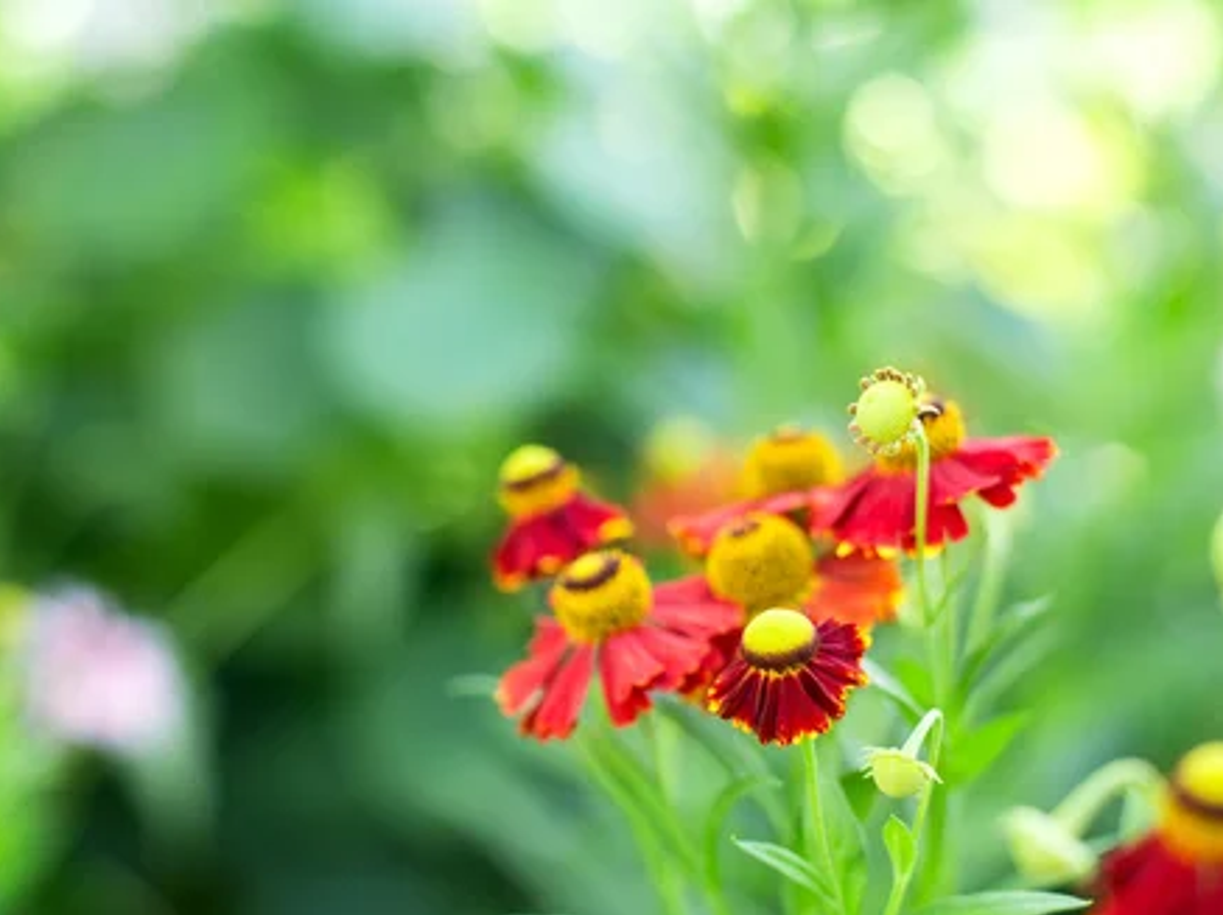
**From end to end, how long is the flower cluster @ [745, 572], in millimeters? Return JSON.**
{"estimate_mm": 113}

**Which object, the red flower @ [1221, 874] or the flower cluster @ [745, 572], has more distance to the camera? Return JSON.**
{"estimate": "flower cluster"}

